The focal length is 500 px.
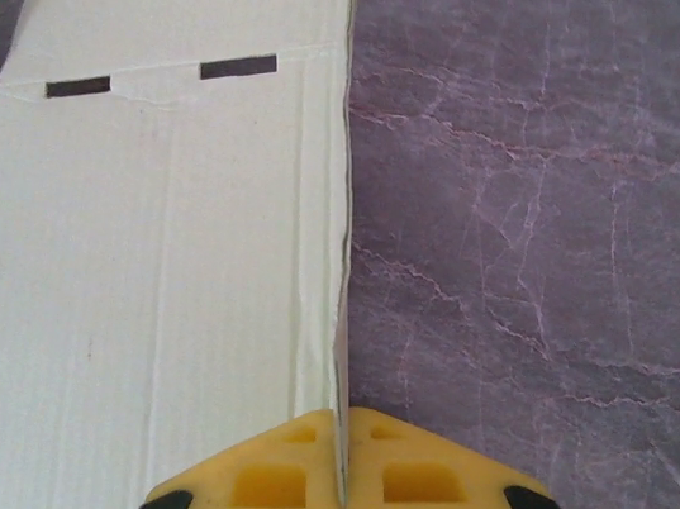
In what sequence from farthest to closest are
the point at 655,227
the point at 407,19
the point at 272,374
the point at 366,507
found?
1. the point at 407,19
2. the point at 655,227
3. the point at 272,374
4. the point at 366,507

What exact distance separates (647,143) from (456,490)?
0.440 feet

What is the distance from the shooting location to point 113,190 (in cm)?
13.4

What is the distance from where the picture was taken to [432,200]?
0.482ft

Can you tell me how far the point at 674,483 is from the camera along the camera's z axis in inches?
4.74

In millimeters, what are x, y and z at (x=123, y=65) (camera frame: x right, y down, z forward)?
(-62, -54, 141)

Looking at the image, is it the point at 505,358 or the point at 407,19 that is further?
the point at 407,19

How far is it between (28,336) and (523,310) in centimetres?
13.0

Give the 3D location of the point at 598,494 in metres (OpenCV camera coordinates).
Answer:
(0.063, 0.058, 0.120)

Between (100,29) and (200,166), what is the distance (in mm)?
56

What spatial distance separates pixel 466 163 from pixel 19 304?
0.131 meters

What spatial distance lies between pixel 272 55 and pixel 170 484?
0.110 m

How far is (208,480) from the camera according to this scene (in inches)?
2.65

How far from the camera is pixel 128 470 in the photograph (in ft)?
0.381

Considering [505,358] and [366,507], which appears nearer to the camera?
[366,507]

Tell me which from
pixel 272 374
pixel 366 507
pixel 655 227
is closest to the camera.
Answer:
pixel 366 507

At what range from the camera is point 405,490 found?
7.3 centimetres

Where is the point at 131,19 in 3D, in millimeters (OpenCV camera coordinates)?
(-61, -69, 144)

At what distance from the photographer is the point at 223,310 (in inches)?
4.88

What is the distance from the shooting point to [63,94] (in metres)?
0.142

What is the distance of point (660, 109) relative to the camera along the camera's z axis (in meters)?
0.156

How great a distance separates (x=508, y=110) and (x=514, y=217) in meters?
0.037

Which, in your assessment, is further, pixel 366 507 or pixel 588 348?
pixel 588 348
